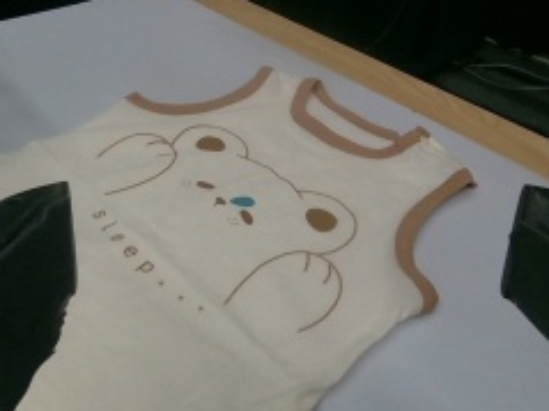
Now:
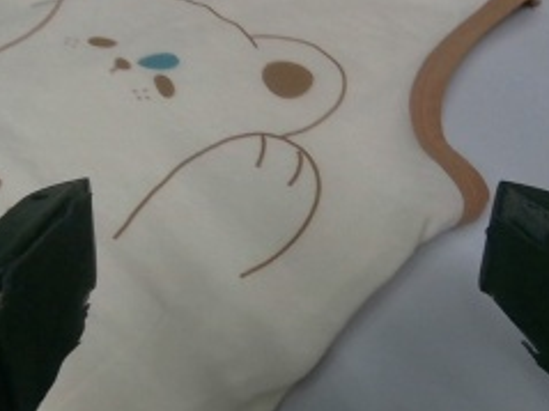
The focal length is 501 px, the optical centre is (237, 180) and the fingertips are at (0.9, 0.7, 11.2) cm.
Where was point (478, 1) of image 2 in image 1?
[438, 181]
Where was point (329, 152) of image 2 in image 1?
[347, 266]
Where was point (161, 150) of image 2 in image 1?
[248, 256]
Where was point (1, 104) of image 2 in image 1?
[147, 219]
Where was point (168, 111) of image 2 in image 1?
[250, 233]
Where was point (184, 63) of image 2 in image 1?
[258, 203]
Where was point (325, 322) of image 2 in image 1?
[346, 357]
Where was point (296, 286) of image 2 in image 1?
[329, 339]
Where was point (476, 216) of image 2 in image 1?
[430, 310]
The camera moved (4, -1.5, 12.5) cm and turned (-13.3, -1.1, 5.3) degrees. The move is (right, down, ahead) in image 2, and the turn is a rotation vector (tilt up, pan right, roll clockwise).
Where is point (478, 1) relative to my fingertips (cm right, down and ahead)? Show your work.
In image 1: (438, 181)
Lens distortion: small
With the camera's turn undone = (438, 181) rotated by (13.3, 1.1, -5.3) degrees = (450, 42)
Disparity in y = 42 - 1 = 41 px
Pixels from centre = 42 - 180 = -138 px
Depth = (focal length * move down - pixels from centre * move ahead) / disparity = (501 * (-1.5) - (-138) * 12.5) / 41 = (-751.5 - (-1725)) / 41 = 973.5 / 41 = 23.7 cm
Right of the camera = (x - centre x) * depth / focal length = (478 - 237) * 23.7 / 501 = 11.4 cm
Down from the camera = (y - centre y) * depth / focal length = (1 - 180) * 23.7 / 501 = -8.5 cm
Offset = (right, down, depth) - fingertips = (11.4, -8.5, 23.7) - (0.9, 0.7, 11.2) = (10.5, -9.2, 12.5) cm
Between the fingers? no
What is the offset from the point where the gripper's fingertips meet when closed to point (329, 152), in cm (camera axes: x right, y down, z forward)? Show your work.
In image 1: (347, 266)
Lens distortion: small
With the camera's turn undone = (347, 266) rotated by (13.3, 1.1, -5.3) degrees = (358, 138)
Disparity in x = 358 - 329 = 29 px
Pixels from centre = 358 - 237 = 121 px
Depth = (focal length * move right - pixels from centre * move ahead) / disparity = (501 * 4 - 121 * 12.5) / 29 = (2004 - 1512.5) / 29 = 491.5 / 29 = 16.9 cm
Right of the camera = (x - centre x) * depth / focal length = (329 - 237) * 16.9 / 501 = 3.1 cm
Down from the camera = (y - centre y) * depth / focal length = (152 - 180) * 16.9 / 501 = -0.9 cm
Offset = (right, down, depth) - fingertips = (3.1, -0.9, 16.9) - (0.9, 0.7, 11.2) = (2.2, -1.6, 5.7) cm
Between the fingers? no
